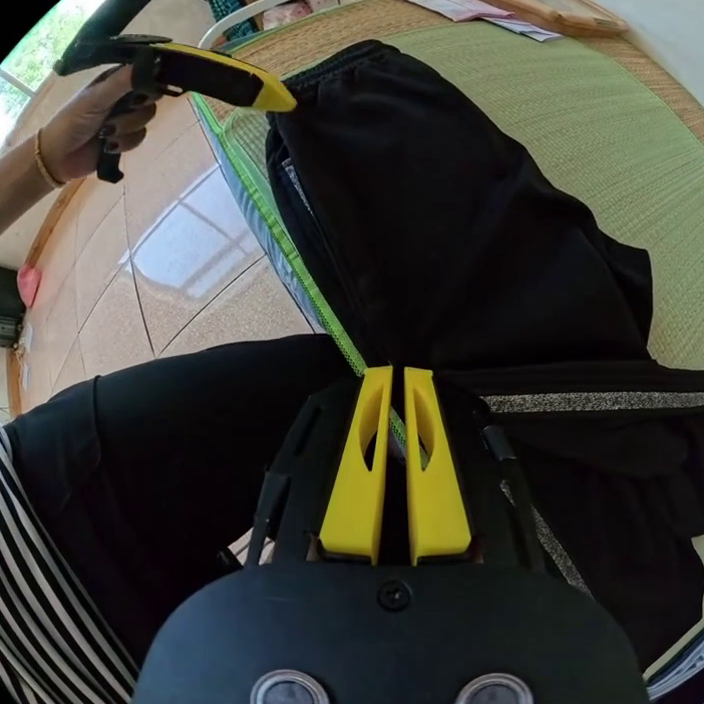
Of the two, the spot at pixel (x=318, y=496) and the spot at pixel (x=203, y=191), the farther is the spot at pixel (x=203, y=191).
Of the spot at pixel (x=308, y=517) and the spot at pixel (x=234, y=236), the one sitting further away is the spot at pixel (x=234, y=236).
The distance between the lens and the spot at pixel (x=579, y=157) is 7.2 in.
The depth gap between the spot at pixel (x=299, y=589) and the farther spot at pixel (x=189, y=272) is 33.3 in.
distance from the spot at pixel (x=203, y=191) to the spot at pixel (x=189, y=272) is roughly 15.3 in
